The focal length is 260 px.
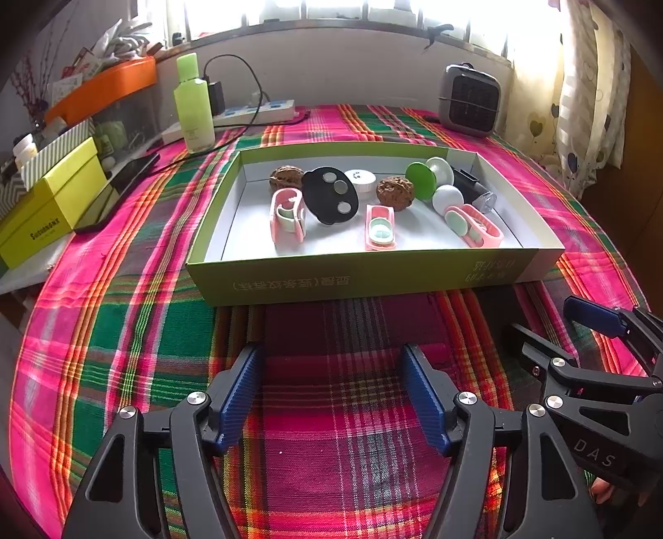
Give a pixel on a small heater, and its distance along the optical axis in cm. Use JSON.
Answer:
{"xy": [470, 100], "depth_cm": 31.2}

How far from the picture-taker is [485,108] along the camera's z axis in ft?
1.03

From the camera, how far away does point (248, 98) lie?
469 millimetres

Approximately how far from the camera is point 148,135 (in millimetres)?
412

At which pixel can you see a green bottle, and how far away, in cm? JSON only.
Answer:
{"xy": [193, 104], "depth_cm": 24.5}

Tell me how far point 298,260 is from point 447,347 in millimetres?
89

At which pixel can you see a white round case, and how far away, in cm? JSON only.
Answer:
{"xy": [361, 180], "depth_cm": 18.6}

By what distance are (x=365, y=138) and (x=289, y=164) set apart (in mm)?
133

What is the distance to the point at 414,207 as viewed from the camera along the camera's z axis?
0.643 feet

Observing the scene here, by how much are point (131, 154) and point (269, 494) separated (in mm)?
610

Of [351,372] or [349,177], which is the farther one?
[349,177]

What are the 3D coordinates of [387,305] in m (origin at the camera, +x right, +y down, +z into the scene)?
(0.032, 0.013, 0.141)

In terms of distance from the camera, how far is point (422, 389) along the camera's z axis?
0.09 metres

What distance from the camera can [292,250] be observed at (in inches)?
6.45

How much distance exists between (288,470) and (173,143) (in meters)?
0.51

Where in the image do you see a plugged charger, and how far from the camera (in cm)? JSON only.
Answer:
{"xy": [217, 98], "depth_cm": 33.3}

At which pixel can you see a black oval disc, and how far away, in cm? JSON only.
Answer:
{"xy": [330, 195], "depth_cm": 17.0}

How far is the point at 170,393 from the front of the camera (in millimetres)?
106

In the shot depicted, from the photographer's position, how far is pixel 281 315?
0.14 meters

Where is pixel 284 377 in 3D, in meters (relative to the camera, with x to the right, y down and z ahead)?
(-0.023, 0.046, 0.116)

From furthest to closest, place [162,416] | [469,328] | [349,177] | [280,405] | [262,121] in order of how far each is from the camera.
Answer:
[262,121], [349,177], [469,328], [280,405], [162,416]

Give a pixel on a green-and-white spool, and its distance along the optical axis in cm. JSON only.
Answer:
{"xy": [421, 181], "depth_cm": 19.1}

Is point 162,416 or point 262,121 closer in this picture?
point 162,416
